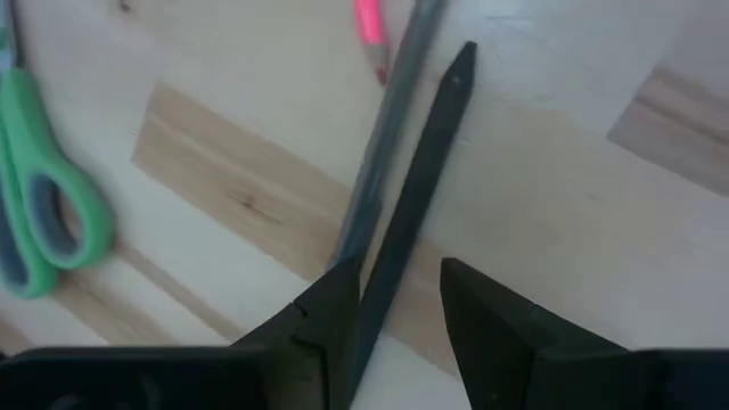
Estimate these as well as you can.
What depth would a depth sensor at the camera report for the point at (215, 92)?
(A) 398 mm (B) 83 mm (C) 236 mm (D) 140 mm
Answer: D
How far does the camera sit from the point at (531, 187)?
(A) 13 mm (B) 54 mm (C) 26 mm (D) 113 mm
Answer: D
Looking at this photo, would you say the point at (638, 91) is nearer to the camera than the point at (144, 33)?
(A) Yes (B) No
Answer: A
What's the camera depth reading for the point at (502, 242)?
(A) 350 mm (B) 118 mm (C) 243 mm (D) 169 mm
Answer: B
What distance separates the point at (390, 300) from the camera?
(A) 128 mm (B) 21 mm (C) 70 mm (D) 38 mm
Answer: A
Need depth of the point at (255, 76) from the camera.
(A) 135 mm (B) 241 mm
Answer: A
